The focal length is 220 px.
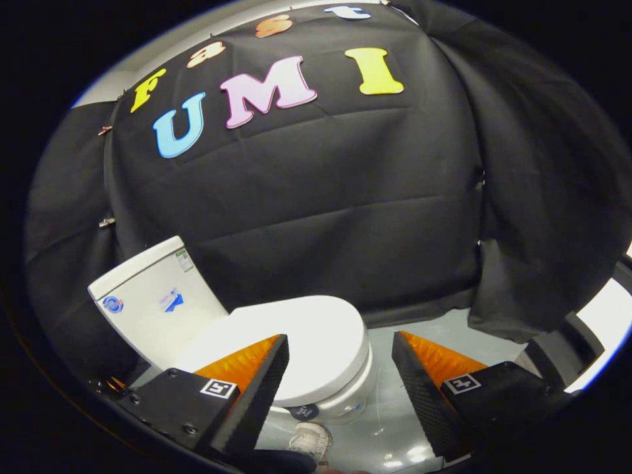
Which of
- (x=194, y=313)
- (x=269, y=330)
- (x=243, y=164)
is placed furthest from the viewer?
(x=243, y=164)

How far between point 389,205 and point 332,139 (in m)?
0.32

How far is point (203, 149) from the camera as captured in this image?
2.453 feet

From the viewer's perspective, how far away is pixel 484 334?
463 millimetres

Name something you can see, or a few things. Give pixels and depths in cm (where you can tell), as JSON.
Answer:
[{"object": "cistern", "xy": [155, 305]}, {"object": "toilet lid", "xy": [302, 329], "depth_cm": 37.1}, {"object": "black cloth wall", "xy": [335, 210], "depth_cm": 73.0}]

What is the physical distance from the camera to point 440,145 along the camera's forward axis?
1.942 feet

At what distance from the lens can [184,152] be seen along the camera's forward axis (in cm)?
76.7

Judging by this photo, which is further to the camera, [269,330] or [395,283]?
[395,283]

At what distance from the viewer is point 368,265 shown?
2.509 ft

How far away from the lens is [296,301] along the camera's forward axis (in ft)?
1.54

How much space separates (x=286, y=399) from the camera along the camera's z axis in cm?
22.3

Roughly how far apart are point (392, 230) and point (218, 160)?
0.73m

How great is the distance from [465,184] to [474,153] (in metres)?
0.15

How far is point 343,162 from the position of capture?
0.68 meters

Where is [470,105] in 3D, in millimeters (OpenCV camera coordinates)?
(555, -595, 500)

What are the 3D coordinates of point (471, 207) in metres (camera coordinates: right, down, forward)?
(0.556, -0.134, 0.630)

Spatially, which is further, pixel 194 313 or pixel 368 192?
pixel 368 192

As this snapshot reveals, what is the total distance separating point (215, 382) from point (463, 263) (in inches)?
34.77
